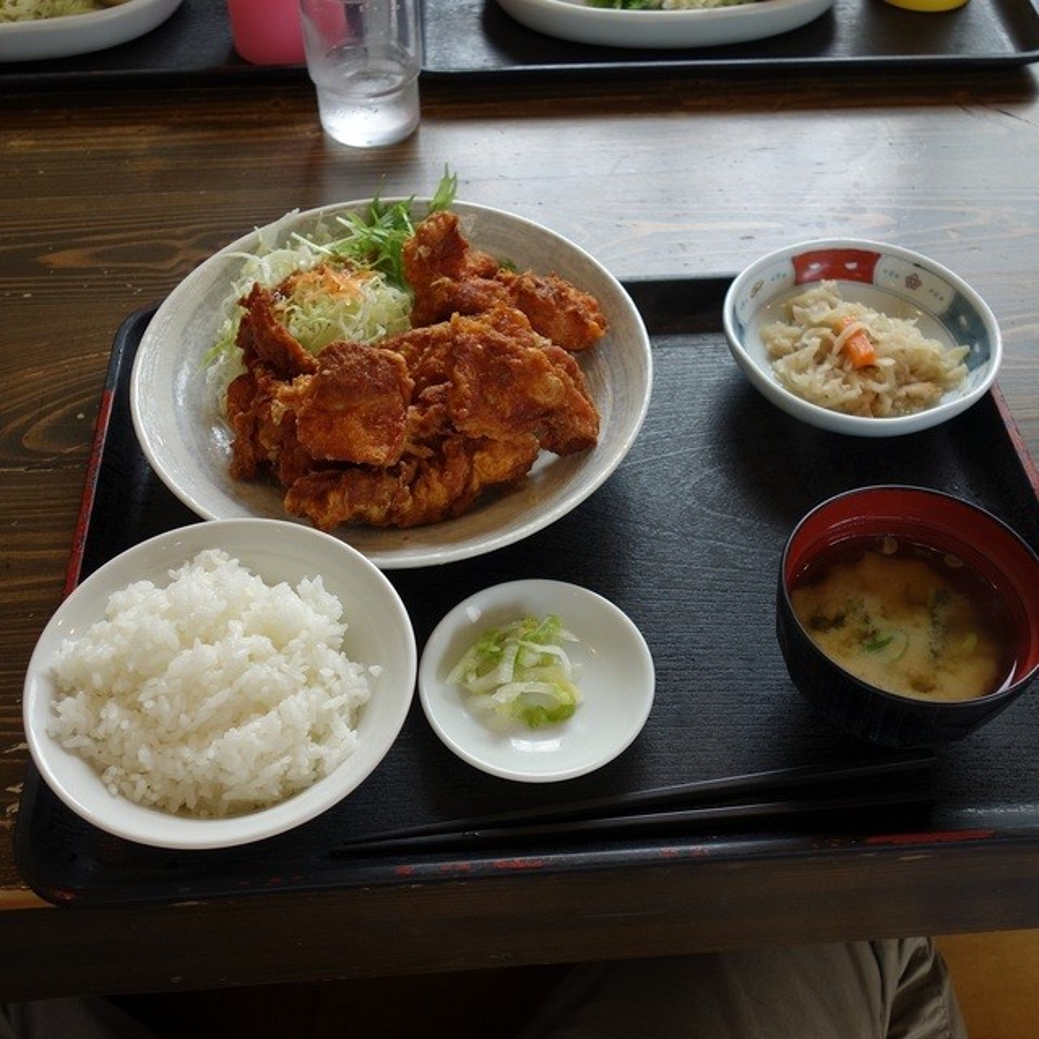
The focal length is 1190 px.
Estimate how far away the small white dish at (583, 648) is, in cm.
47.6
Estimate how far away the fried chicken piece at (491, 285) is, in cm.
57.9
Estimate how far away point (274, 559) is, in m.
0.442
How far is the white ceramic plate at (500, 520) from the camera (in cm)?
55.7
